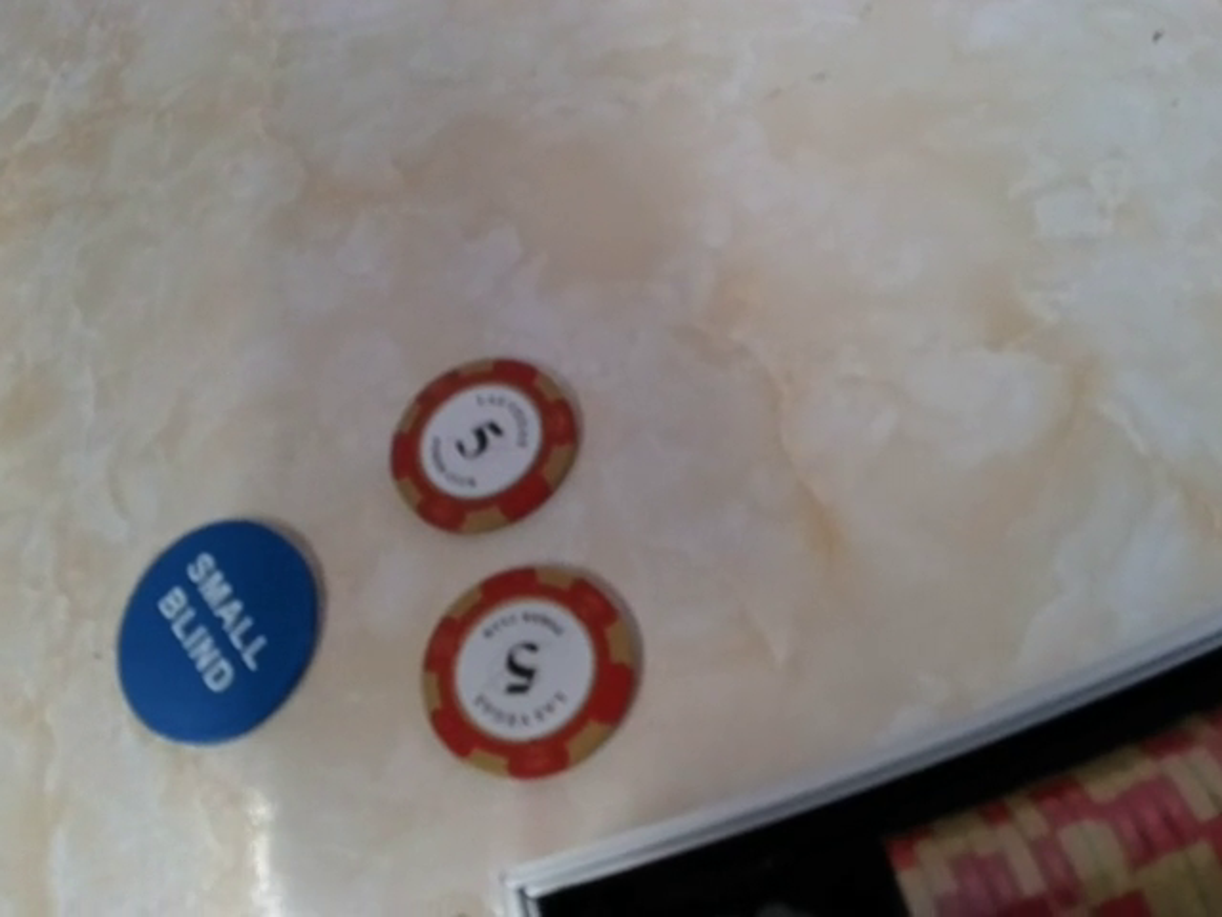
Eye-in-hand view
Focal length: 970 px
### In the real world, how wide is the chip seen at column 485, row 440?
about 3.9 centimetres

